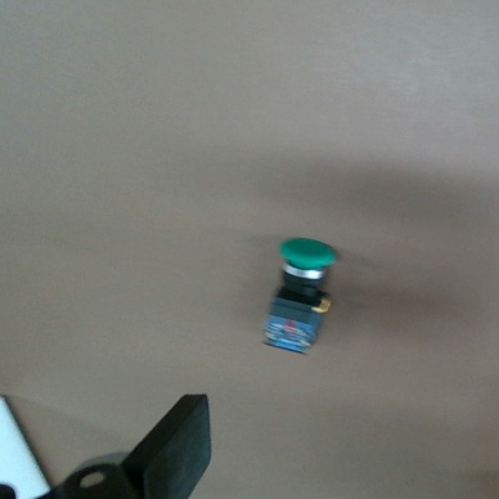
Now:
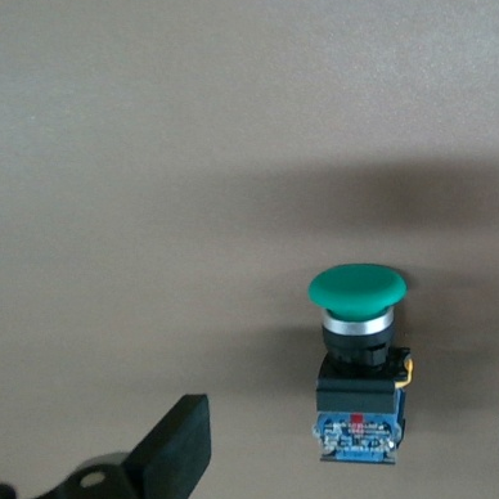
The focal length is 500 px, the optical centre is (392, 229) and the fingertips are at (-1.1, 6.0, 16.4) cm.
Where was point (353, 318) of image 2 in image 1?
[300, 267]
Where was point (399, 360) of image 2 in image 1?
[321, 297]
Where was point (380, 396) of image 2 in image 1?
[306, 313]
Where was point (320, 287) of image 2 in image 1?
[287, 247]
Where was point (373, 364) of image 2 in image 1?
[306, 295]
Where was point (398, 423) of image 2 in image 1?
[313, 332]
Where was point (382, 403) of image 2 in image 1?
[306, 317]
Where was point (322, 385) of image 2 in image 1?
[275, 301]
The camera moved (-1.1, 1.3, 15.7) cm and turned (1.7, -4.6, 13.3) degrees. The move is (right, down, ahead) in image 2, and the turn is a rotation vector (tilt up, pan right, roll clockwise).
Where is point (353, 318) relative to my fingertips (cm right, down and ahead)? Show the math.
Match in image 1: (300, 267)
Lens distortion: small
Corrected for the turn = (300, 267) rotated by (-1.7, 4.6, -13.3) degrees = (353, 297)
Shift in y = 297 - 318 = -21 px
Pixels from centre = 297 - 229 = 68 px
Depth = (focal length · move down - pixels from centre · move ahead) / shift = (500 · 1.3 - 68 · 15.7) / (-21) = (650 - 1067.6) / (-21) = -417.6 / (-21) = 19.9 cm
Right of the camera = (x - centre x) · depth / focal length = (353 - 392) · 19.9 / 500 = -1.6 cm
Down from the camera = (y - centre y) · depth / focal length = (318 - 229) · 19.9 / 500 = 3.5 cm
Offset = (right, down, depth) - fingertips = (-1.6, 3.5, 19.9) - (-1.1, 6.0, 16.4) = (-0.5, -2.5, 3.5) cm
Would the fingertips close on that exact spot? no
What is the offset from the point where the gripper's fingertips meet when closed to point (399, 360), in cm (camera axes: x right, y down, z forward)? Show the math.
Match in image 1: (321, 297)
Lens distortion: small
Corrected for the turn = (321, 297) rotated by (-1.7, 4.6, -13.3) degrees = (380, 321)
Shift in y = 321 - 360 = -39 px
Pixels from centre = 321 - 229 = 92 px
Depth = (focal length · move down - pixels from centre · move ahead) / shift = (500 · 1.3 - 92 · 15.7) / (-39) = (650 - 1444.4) / (-39) = -794.4 / (-39) = 20.4 cm
Right of the camera = (x - centre x) · depth / focal length = (399 - 392) · 20.4 / 500 = 0.3 cm
Down from the camera = (y - centre y) · depth / focal length = (360 - 229) · 20.4 / 500 = 5.3 cm
Offset = (right, down, depth) - fingertips = (0.3, 5.3, 20.4) - (-1.1, 6.0, 16.4) = (1.4, -0.7, 4.0) cm
Would the fingertips close on that exact spot? no
